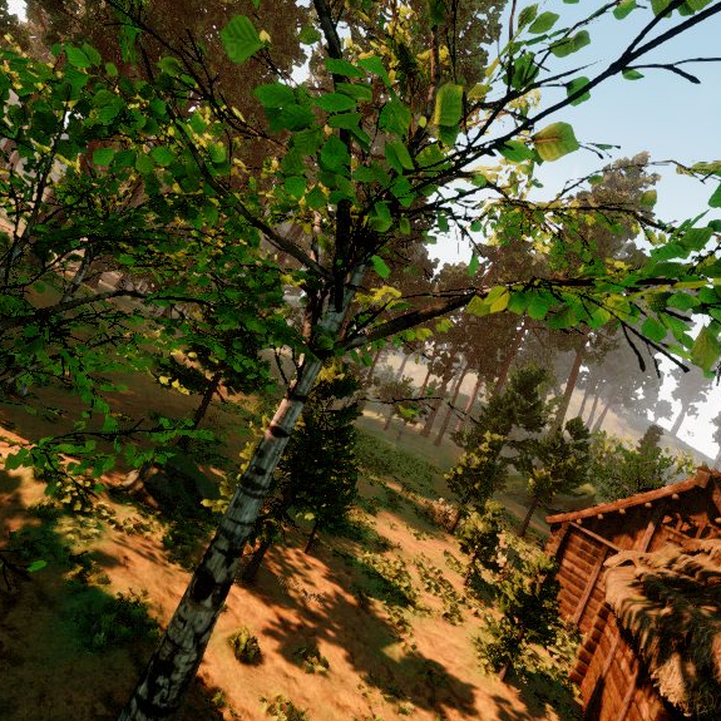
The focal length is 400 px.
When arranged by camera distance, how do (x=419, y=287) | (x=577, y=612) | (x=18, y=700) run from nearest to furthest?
1. (x=18, y=700)
2. (x=577, y=612)
3. (x=419, y=287)

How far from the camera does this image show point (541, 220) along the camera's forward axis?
18.3 ft

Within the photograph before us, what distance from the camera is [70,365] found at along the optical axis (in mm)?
2930

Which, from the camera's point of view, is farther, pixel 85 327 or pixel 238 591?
pixel 85 327

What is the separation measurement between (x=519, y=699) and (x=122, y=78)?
15.4 m

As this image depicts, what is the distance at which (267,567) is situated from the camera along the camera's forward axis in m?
11.8

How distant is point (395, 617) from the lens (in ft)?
39.9

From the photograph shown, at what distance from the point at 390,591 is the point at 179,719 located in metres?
8.90

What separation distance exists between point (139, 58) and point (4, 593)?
29004 mm

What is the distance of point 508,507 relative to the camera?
37501mm

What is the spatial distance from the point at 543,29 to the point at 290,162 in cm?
307

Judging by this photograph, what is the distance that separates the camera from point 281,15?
35.3 metres

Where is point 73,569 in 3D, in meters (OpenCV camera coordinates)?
(-5.46, 3.99, 7.91)

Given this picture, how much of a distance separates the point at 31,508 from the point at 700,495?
2099 cm

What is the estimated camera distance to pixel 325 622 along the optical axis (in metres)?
10.7

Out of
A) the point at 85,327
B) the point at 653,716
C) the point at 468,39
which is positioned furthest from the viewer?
the point at 468,39

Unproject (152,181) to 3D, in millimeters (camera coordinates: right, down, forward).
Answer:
(-2758, -2389, 5421)

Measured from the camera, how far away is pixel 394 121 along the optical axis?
3.18 m

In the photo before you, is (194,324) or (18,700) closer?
(18,700)

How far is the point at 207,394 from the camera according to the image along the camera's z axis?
56.5ft

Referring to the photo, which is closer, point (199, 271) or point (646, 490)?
point (199, 271)

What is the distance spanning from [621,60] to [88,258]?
677 inches

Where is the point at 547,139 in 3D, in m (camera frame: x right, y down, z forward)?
(1.22, -1.43, 2.55)
